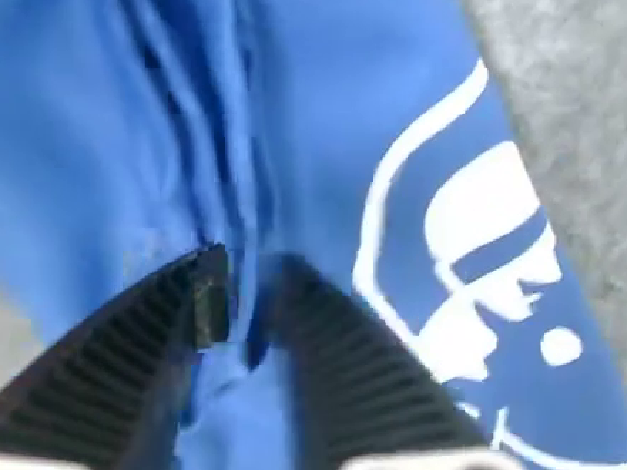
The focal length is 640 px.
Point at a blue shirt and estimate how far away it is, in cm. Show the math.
Pixel: (19, 103)
Opposite edges: (9, 283), (488, 74)
Span in pixels = √((488 − 9)² + (283 − 74)²) = 523 px
Actual span ≈ 12.9 cm
Depth = focal length × actual span ÷ span in pixels = 640 × 12.9 ÷ 523 = 15.8 cm
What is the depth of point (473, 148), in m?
0.158
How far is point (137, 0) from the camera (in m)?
0.141
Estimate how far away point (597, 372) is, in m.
0.193
